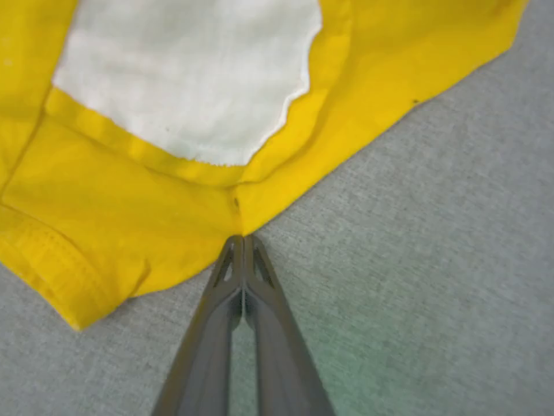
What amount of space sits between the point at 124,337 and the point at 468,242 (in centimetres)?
13.6

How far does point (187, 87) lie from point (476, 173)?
116 mm

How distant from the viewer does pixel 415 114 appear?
0.116m

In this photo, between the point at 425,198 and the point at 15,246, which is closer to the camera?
the point at 15,246

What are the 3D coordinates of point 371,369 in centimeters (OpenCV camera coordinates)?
(3.5, 6.0, 10.9)

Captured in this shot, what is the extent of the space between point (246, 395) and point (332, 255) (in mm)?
60

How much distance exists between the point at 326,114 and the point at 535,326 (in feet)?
0.397

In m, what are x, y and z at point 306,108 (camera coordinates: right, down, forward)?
(0.010, -0.034, 0.100)

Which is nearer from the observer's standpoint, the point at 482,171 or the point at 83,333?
the point at 83,333

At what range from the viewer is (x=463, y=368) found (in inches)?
4.53

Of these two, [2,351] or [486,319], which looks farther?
[486,319]

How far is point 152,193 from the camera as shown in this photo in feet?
0.295

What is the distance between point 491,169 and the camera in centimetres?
12.4

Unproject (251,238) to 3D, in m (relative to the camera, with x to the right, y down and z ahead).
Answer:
(-0.009, 0.011, 0.098)

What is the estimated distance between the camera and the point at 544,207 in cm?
12.8

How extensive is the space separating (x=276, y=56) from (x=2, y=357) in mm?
144

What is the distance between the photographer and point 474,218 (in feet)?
0.399

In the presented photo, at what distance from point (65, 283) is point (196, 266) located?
0.136 ft

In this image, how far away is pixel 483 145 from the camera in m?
0.123

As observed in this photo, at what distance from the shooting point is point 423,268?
0.116 metres

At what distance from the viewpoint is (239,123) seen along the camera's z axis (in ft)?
0.308
